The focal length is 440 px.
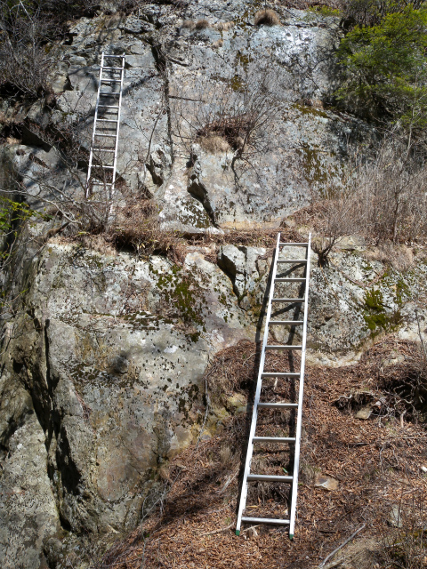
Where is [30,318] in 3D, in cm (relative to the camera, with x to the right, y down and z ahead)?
(-226, 42, 543)

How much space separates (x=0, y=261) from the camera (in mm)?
6977

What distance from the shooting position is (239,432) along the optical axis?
4793mm

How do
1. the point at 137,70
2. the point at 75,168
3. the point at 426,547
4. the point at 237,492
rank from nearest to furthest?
the point at 426,547 → the point at 237,492 → the point at 75,168 → the point at 137,70

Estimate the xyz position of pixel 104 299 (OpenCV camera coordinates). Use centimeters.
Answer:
(-139, 19, 560)

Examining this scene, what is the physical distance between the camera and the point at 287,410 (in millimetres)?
4973

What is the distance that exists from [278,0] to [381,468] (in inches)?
405

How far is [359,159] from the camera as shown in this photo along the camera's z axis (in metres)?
8.45

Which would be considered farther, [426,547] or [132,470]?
[132,470]

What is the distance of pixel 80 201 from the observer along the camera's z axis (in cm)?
601

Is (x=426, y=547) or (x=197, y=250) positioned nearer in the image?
(x=426, y=547)

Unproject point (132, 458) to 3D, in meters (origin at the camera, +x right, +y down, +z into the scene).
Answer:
(-0.83, 1.78, 4.51)

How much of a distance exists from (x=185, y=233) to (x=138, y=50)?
4916 mm

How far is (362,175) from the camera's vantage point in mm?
8016

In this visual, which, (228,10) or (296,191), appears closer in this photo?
(296,191)

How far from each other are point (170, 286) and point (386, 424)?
10.1ft

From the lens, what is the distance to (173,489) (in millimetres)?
4402

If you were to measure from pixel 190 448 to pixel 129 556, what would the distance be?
1.22m

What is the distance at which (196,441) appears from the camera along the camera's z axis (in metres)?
4.86

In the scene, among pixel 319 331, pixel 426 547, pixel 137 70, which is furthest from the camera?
pixel 137 70

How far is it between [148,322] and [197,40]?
23.0ft

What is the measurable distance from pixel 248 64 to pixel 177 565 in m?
8.98

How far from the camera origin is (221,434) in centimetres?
492
